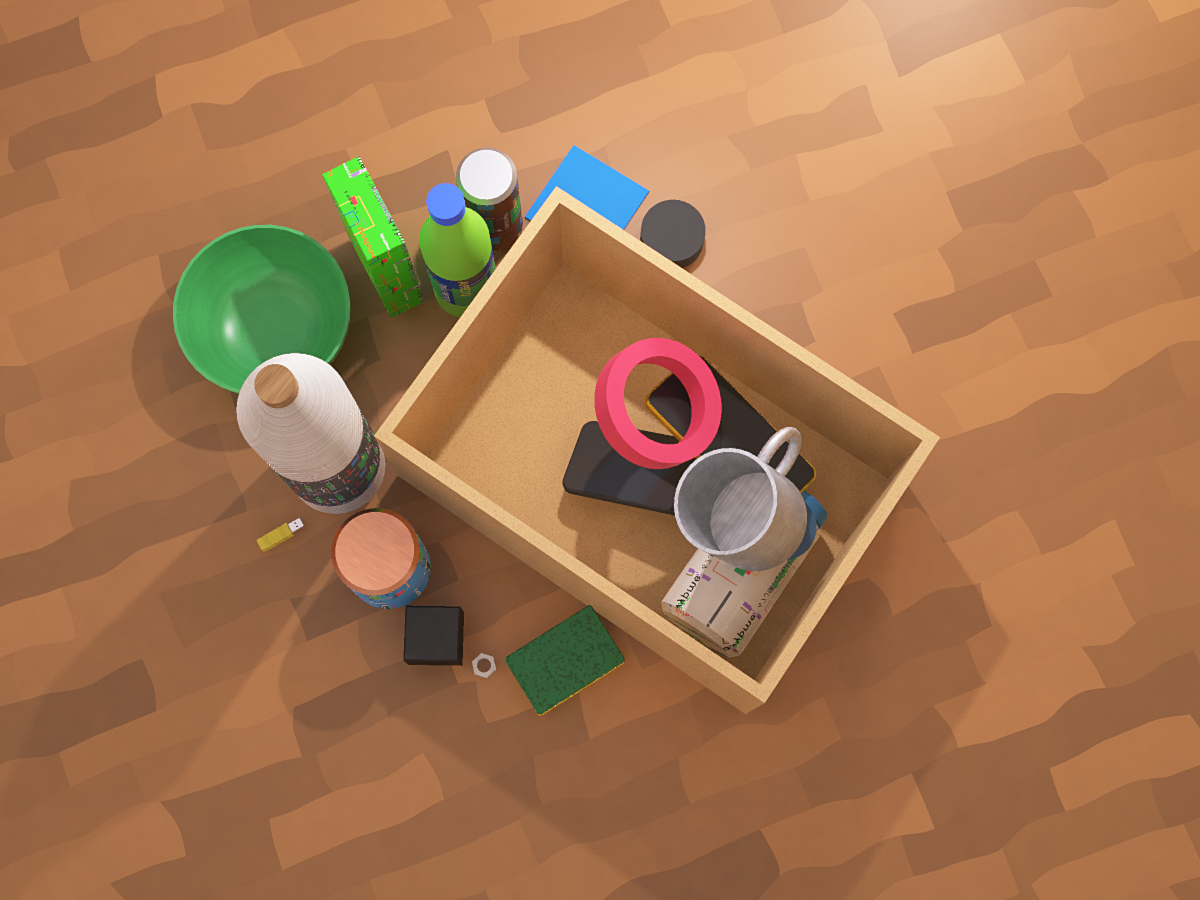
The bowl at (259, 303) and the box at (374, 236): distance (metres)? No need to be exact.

About 0.2 m.

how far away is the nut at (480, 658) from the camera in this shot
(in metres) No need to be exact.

About 1.5 m.

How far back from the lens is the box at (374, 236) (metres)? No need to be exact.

About 1.4 m.

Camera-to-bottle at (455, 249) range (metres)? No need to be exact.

About 1.4 m.

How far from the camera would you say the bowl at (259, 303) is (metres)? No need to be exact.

About 1.6 m.

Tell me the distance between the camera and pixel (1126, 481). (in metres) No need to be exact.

About 1.5 m.

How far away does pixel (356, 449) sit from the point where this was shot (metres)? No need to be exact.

About 1.4 m.

